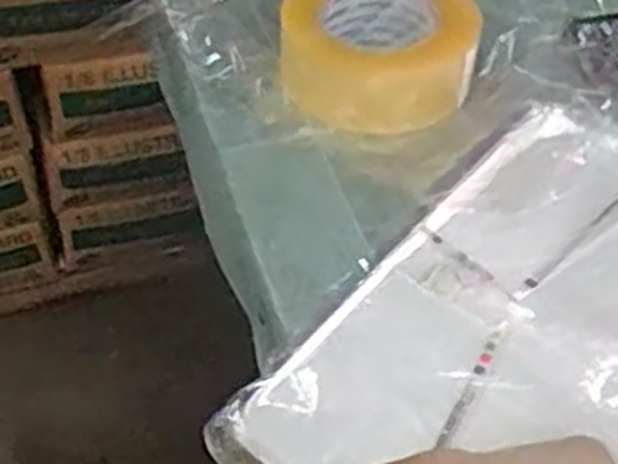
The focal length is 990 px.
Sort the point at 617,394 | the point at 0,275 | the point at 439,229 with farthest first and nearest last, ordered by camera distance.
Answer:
1. the point at 0,275
2. the point at 439,229
3. the point at 617,394

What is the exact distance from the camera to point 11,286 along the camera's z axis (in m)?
1.628

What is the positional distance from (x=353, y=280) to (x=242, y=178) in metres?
0.124

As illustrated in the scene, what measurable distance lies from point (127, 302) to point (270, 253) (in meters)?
1.171

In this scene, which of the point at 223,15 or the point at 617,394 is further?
the point at 223,15

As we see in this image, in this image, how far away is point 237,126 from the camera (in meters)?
0.678

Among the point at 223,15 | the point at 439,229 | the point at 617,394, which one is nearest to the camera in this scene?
the point at 617,394

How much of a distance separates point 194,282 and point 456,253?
119.7cm

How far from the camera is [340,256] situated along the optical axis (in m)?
0.585

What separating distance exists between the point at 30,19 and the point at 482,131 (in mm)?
821

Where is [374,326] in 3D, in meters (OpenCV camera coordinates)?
(0.035, 0.052, 0.543)

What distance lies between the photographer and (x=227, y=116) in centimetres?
68.4

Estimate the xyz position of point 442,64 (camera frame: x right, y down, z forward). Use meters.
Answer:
(0.088, -0.112, 0.666)

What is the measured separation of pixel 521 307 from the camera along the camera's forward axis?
560mm

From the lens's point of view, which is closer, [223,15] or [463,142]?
[463,142]

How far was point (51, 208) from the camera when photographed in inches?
59.84

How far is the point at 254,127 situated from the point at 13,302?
111.0 centimetres

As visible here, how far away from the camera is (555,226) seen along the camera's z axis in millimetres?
592

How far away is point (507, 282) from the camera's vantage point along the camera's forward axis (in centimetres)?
56.9

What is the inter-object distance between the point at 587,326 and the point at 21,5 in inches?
37.40

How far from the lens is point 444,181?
620 millimetres

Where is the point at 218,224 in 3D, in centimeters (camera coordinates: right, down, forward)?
(-5.8, -0.5, 62.9)
